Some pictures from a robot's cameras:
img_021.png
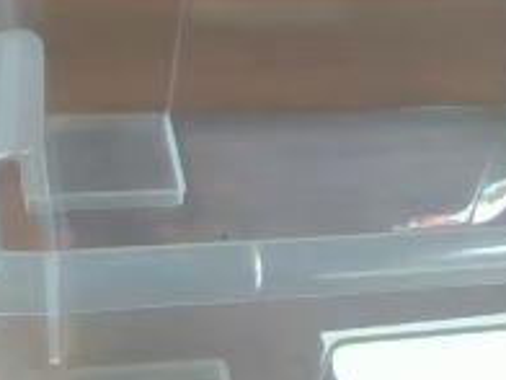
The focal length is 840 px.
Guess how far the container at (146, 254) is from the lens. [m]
0.172
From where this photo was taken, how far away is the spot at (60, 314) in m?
0.169
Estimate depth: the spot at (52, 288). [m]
0.167
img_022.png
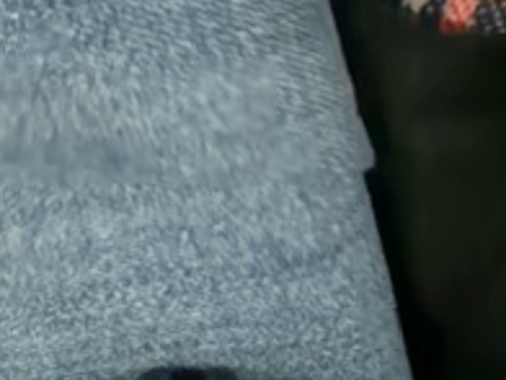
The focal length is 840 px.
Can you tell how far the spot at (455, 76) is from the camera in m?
0.098
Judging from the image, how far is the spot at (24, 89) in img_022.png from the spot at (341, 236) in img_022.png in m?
0.036
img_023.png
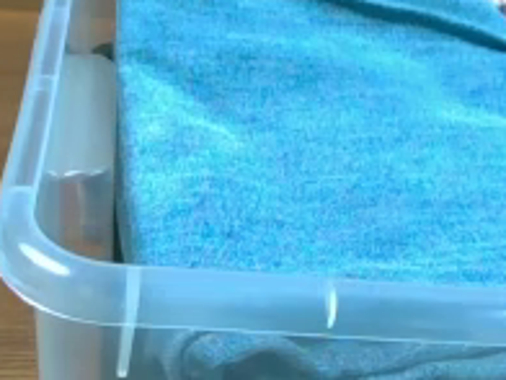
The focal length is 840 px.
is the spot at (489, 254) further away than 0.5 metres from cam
nope
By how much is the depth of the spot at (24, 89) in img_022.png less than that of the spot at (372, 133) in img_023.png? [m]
0.213
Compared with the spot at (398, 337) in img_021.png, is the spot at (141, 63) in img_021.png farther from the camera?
yep
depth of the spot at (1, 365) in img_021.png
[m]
0.189
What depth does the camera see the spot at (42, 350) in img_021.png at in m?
0.185
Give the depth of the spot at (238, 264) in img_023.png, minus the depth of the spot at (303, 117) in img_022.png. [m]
0.147
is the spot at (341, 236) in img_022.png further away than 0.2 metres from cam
nope
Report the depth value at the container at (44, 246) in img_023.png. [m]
0.177
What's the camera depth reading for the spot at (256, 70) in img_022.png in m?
0.083
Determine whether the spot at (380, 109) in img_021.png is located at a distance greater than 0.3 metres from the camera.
yep
